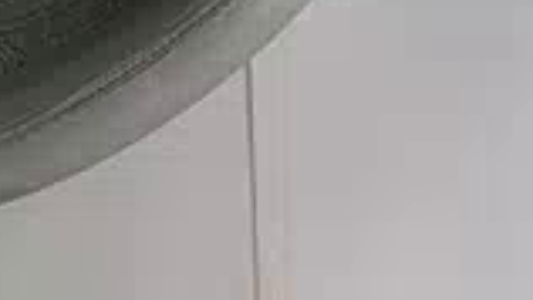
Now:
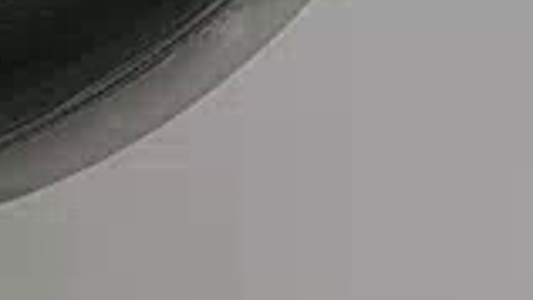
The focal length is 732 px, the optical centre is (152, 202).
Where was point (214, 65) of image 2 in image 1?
moved
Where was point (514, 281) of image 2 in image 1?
out of view
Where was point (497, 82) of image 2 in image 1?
out of view
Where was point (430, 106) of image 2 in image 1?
out of view
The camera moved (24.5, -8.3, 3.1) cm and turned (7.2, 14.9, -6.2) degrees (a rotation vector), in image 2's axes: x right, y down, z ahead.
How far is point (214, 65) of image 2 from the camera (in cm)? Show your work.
In image 1: it moved, so can't triangulate
Depth by eye ≈ 11.5 cm
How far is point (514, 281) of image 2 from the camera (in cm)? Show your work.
In image 1: out of view, so can't triangulate
Depth by eye ≈ 33.4 cm
